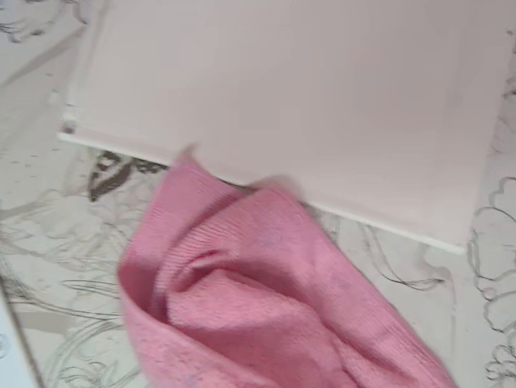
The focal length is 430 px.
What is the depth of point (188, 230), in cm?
25.9
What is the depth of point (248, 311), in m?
0.224
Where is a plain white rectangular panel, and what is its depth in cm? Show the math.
Location: (284, 61)
Edge pixels: (91, 22), (496, 119)
Size in the image = sqrt((496 - 91)^2 + (119 - 22)^2) = 416 px
Physical size: about 25.5 cm
Depth = focal length * physical size / size in the image = 430 * 25.5 / 416 = 26.4 cm
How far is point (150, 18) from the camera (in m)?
0.273
